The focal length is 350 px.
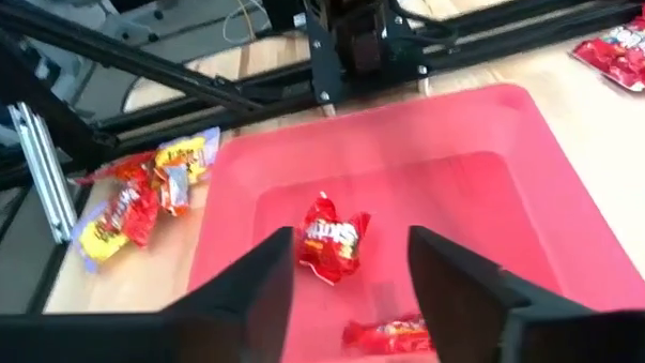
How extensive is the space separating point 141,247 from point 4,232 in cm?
21.9

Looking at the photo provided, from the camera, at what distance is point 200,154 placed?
1.301ft

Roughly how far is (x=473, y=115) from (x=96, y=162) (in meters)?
0.44

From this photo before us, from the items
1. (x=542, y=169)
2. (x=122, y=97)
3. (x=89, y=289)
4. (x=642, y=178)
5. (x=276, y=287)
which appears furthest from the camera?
(x=122, y=97)

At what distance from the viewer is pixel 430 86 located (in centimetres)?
37.7

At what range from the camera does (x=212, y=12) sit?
273.5cm

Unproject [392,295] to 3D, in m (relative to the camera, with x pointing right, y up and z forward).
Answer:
(0.052, -0.085, 0.258)

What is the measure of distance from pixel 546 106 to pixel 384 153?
163 millimetres

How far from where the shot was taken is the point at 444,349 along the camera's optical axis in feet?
0.27

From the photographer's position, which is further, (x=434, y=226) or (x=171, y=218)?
(x=171, y=218)

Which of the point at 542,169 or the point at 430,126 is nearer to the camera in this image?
the point at 542,169

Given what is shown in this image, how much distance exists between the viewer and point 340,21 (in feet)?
1.06

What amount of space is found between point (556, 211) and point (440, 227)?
8.1 centimetres

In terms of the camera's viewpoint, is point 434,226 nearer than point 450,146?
Yes

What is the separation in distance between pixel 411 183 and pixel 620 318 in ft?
0.91

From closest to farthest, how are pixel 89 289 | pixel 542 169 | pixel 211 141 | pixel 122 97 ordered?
pixel 542 169 < pixel 89 289 < pixel 211 141 < pixel 122 97

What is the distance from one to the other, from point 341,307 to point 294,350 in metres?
0.05

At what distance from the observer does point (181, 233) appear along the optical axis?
346mm

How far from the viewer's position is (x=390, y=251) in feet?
0.92

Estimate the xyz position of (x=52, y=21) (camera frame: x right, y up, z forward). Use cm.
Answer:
(-24.7, 14.6, 31.4)

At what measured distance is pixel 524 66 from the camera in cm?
36.3

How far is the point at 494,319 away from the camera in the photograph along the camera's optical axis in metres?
0.06

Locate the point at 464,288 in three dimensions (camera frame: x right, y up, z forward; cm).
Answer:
(2.9, -2.2, 7.1)
